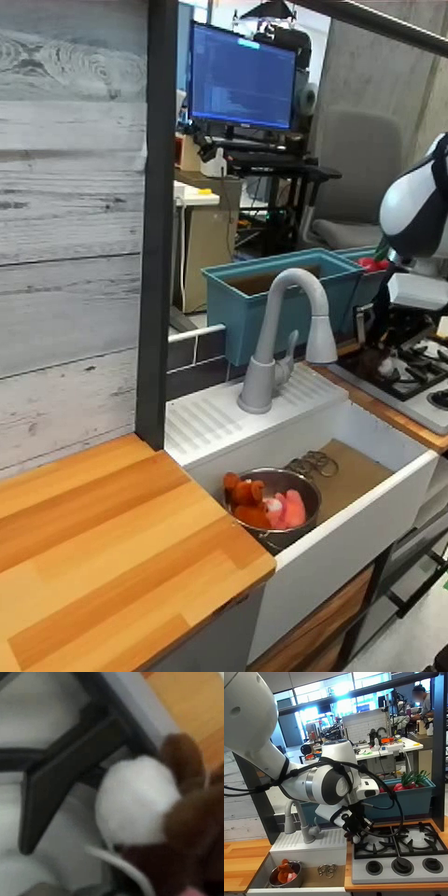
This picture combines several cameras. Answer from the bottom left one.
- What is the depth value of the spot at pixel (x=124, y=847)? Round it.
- 6in.
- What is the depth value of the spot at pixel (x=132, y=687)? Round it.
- 7in.
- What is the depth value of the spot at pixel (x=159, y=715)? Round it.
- 7in.
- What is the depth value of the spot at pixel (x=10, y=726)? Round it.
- 7in.
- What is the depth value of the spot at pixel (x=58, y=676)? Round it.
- 6in.
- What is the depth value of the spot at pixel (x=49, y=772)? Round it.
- 6in.
